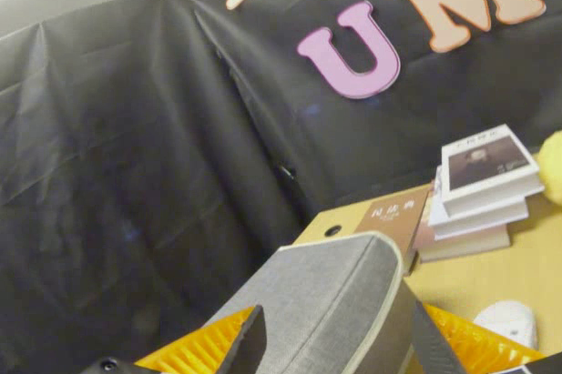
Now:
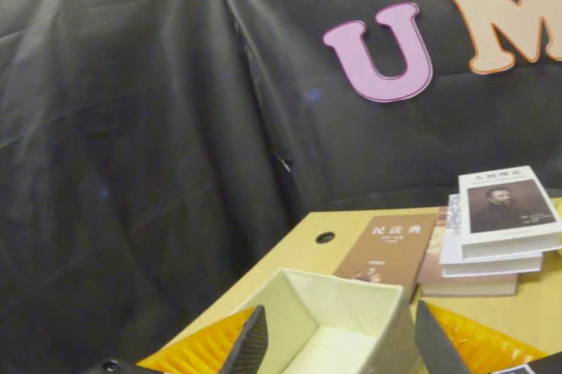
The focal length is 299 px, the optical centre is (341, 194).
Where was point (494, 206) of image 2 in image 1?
[471, 164]
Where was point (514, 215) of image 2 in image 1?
[491, 168]
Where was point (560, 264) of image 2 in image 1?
[552, 208]
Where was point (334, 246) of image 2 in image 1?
[340, 236]
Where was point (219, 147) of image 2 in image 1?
[224, 165]
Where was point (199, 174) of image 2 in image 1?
[209, 191]
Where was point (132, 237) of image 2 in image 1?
[157, 255]
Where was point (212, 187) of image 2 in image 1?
[224, 201]
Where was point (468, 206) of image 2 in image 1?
[449, 170]
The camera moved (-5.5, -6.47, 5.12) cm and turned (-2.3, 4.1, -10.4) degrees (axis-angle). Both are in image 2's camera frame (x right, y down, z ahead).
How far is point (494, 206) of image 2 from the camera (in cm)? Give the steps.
Same point in image 1: (471, 164)
Lens distortion: too large to triangulate
Depth: about 49.5 cm
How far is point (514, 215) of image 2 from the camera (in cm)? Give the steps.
Same point in image 1: (491, 168)
Lens distortion: too large to triangulate
Depth: about 44.4 cm
